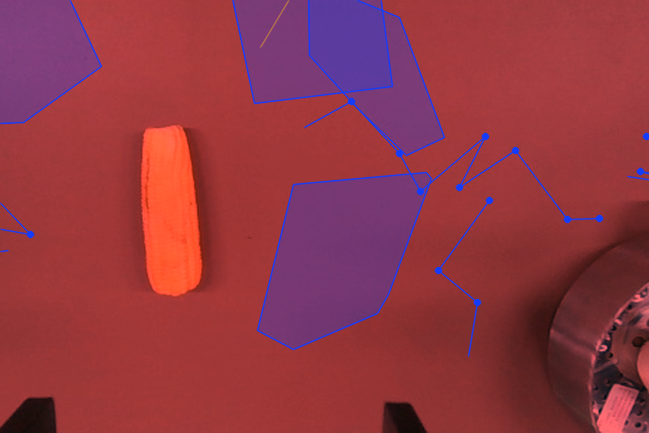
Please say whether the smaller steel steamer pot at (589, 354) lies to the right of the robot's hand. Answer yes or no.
yes
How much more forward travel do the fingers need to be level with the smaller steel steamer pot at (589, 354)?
about 31 cm
